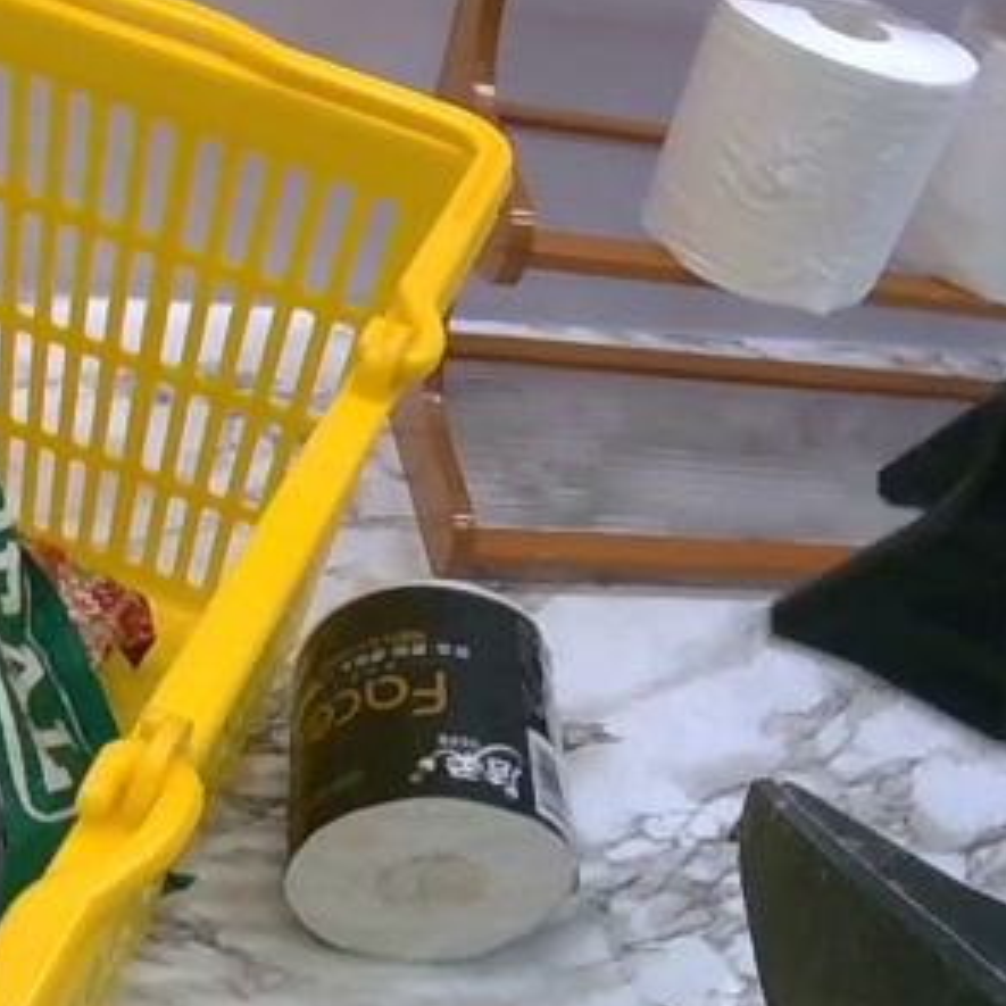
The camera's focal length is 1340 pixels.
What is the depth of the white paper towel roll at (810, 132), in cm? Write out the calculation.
Actual span ≈ 13.1 cm
Edges: (751, 295), (859, 0)
Apparent span = √((859 - 751)² + (295 - 0)²) = 314 px
Distance = focal length · actual span / apparent span = 1340 · 13.1 / 314 = 55.9 cm
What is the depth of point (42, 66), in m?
0.453
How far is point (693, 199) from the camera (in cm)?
56.4
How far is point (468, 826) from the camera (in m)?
0.435
